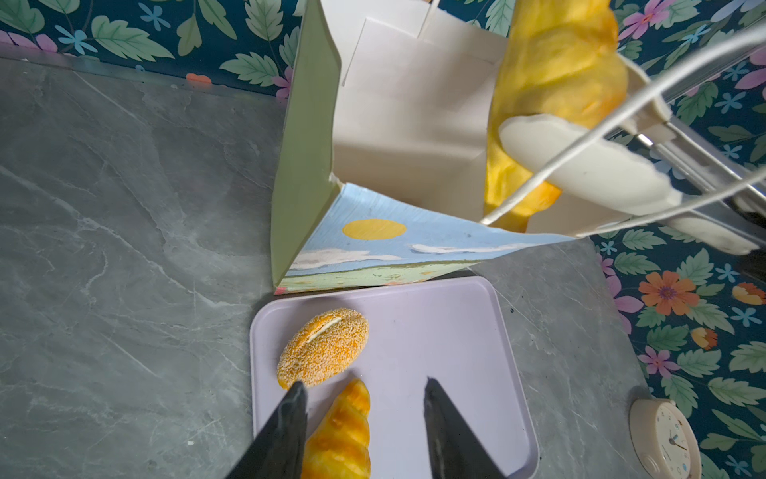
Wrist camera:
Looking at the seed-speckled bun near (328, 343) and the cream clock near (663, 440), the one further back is the cream clock.
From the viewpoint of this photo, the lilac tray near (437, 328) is sixteen inches away.
